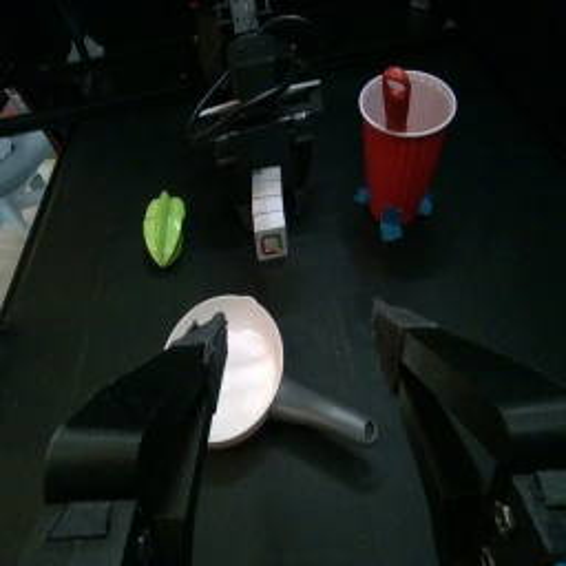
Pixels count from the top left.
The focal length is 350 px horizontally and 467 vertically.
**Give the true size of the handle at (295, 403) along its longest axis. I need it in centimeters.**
7.9cm

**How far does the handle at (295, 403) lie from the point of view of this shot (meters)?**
0.282m

